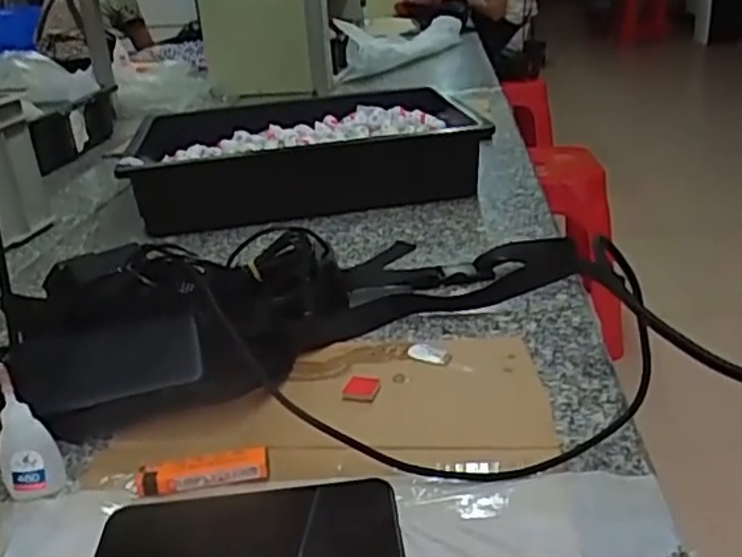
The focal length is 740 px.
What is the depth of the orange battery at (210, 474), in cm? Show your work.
Opposite edges: (134, 482), (268, 462)
Physical span ≈ 8.4 cm
Span in the image = √((268 − 134)² + (482 − 462)²) = 135 px
Depth = focal length × physical span ÷ span in the image = 740 × 8.4 ÷ 135 = 46.0 cm
